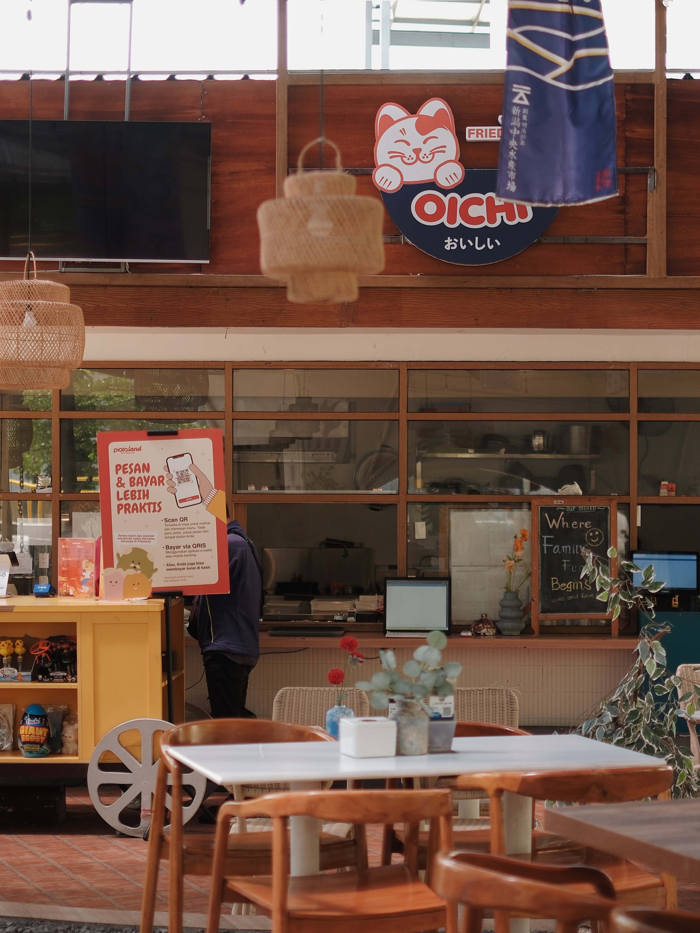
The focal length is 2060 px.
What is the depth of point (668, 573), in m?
11.10
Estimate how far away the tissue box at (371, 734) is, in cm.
554.3
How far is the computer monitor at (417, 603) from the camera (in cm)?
1110.0
